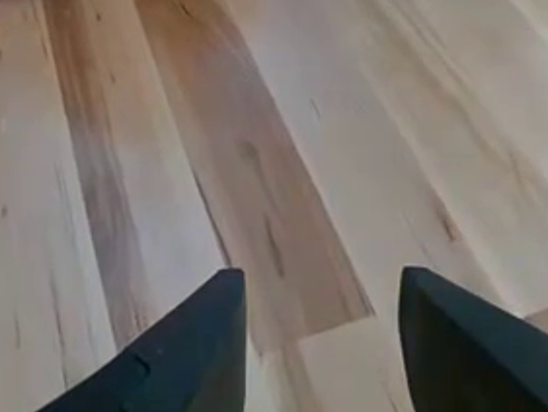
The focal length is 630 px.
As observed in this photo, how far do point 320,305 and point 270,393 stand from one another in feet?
0.12

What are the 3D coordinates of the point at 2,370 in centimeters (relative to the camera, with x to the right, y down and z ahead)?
(-9.1, 5.5, 21.4)

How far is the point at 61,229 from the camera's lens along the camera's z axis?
0.24 meters

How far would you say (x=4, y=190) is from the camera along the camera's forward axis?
255 mm

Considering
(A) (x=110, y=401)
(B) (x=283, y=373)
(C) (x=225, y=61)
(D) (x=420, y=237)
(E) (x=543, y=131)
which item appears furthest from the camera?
(C) (x=225, y=61)

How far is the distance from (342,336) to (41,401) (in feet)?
0.33

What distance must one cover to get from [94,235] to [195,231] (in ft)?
0.13

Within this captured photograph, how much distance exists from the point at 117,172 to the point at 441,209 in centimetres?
13.1

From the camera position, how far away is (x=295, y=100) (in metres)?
0.28

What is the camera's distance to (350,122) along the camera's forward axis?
273mm

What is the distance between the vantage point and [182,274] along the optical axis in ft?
0.77

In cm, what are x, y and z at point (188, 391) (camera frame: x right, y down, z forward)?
(-0.9, 1.9, 6.5)

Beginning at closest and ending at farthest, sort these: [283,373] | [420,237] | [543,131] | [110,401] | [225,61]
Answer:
1. [110,401]
2. [283,373]
3. [420,237]
4. [543,131]
5. [225,61]

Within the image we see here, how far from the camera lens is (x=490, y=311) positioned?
0.09 metres

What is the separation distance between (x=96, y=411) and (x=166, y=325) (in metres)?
0.02

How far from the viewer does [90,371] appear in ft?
0.70

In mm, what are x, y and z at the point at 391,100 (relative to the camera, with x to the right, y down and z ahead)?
(52, -47, 280)

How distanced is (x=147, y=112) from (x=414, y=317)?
0.21 meters

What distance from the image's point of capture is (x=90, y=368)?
214 millimetres

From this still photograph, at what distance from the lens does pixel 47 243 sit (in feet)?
0.79

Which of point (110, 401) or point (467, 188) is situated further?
point (467, 188)

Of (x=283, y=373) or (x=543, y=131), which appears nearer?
(x=283, y=373)

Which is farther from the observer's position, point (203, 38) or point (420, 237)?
point (203, 38)
